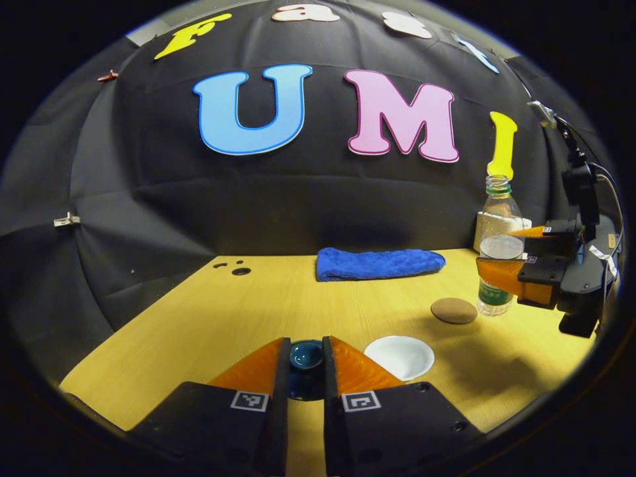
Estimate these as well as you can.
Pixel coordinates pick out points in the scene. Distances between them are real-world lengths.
(1) What's the length of the vector from pixel (149, 138) to pixel (381, 160)?
Solution: About 70.5 centimeters.
(2) Which one's nearer, pixel (335, 334) or pixel (149, 138)?
Solution: Pixel (335, 334).
(3) Say the depth of pixel (290, 248).
Solution: About 64.5 centimeters.
(4) Which is further into the scene, pixel (452, 299) or pixel (381, 160)?
Solution: Pixel (381, 160).
